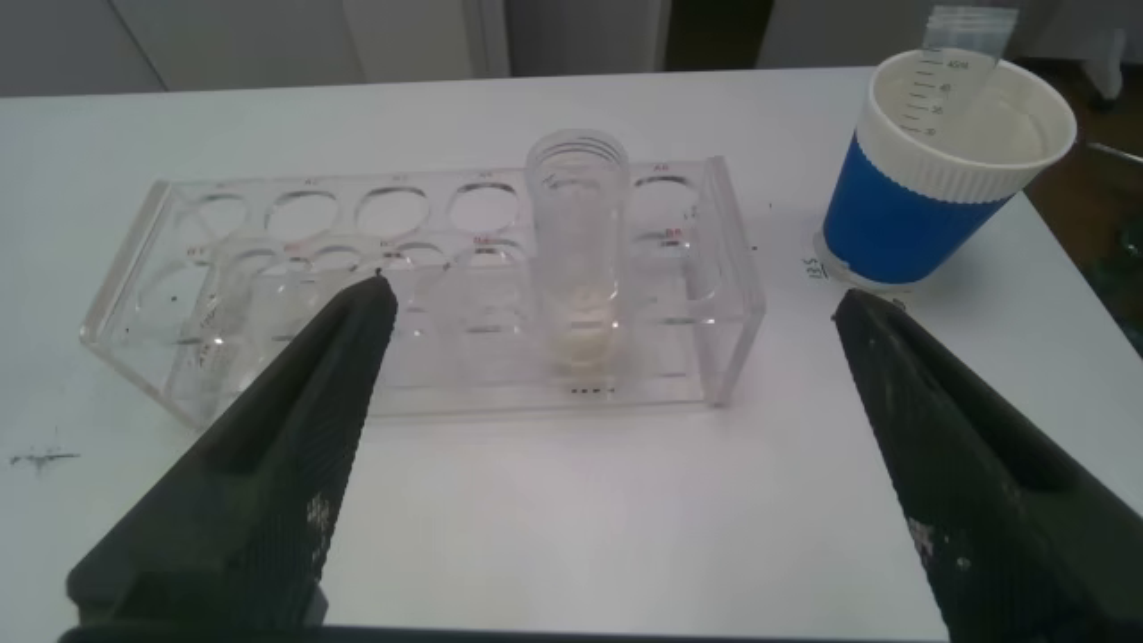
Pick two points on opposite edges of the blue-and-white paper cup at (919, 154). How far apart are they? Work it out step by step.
Real span ≈ 7.4 cm
Edges: (866, 94), (981, 224)
Span in the image = sqrt((981 - 866)^2 + (224 - 94)^2) = 174 px
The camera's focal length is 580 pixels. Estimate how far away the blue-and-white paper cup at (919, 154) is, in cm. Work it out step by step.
Depth = focal length * real span / span in the image = 580 * 7.4 / 174 = 24.7 cm
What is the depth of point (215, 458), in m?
0.077
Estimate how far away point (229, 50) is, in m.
1.083
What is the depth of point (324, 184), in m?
0.239
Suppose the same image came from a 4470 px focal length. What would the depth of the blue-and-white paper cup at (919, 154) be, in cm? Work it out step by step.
Depth = focal length * real span / span in the image = 4470 * 7.4 / 174 = 190.1 cm
